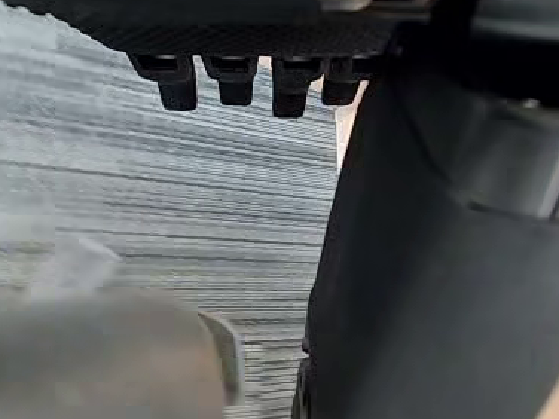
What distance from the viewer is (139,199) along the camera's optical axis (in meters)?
0.490

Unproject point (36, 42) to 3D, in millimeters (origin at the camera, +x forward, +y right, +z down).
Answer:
(468, -263, -181)

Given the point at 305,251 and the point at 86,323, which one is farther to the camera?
the point at 305,251

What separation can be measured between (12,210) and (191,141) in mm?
203

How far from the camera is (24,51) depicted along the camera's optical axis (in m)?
0.461

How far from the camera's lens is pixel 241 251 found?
538mm

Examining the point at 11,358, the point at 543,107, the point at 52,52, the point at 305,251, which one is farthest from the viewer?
the point at 305,251

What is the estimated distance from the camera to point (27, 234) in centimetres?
43.3

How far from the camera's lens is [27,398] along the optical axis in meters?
0.100

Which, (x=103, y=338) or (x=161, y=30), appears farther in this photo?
(x=103, y=338)

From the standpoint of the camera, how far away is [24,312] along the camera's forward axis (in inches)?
4.45

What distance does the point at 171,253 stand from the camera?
497mm

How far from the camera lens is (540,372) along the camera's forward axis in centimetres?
5.7

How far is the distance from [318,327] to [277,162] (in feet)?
1.713

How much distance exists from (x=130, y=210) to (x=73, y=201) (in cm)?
5.8

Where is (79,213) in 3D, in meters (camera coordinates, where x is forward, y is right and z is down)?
(0.459, -0.208, 0.003)

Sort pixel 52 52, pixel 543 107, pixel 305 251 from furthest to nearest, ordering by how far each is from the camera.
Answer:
pixel 305 251 → pixel 52 52 → pixel 543 107

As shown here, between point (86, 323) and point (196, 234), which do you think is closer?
point (86, 323)

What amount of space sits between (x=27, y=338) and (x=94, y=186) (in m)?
0.394

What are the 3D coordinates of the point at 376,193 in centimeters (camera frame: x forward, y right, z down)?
(5.4, 1.2, -0.2)

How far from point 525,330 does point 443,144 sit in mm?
24

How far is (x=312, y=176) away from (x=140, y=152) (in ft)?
0.759

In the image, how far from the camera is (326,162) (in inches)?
24.49
